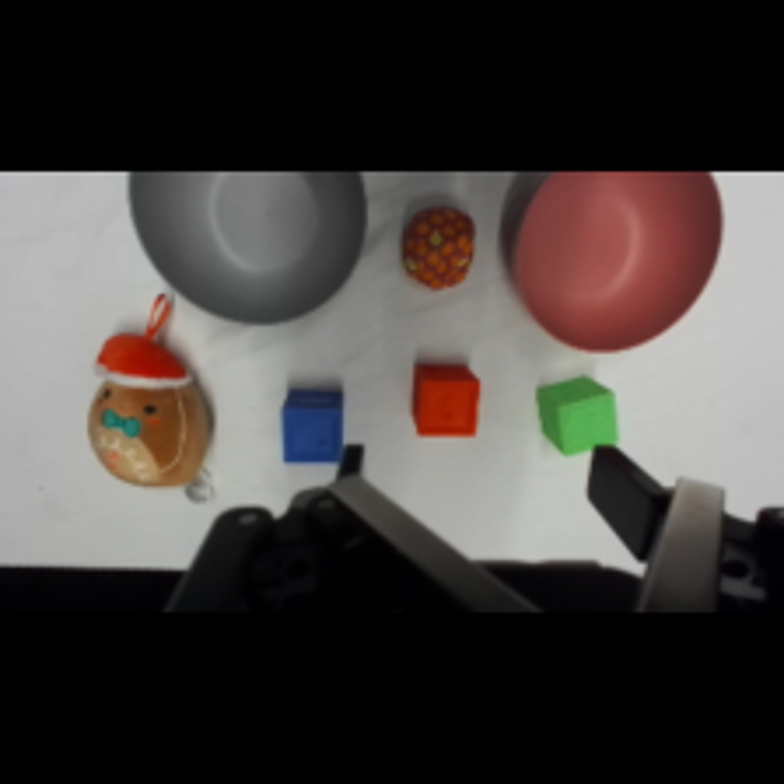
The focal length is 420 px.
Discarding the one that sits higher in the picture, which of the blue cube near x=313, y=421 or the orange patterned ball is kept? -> The blue cube.
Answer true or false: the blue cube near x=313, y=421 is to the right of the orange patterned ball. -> False.
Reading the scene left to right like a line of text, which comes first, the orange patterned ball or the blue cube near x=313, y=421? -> The blue cube.
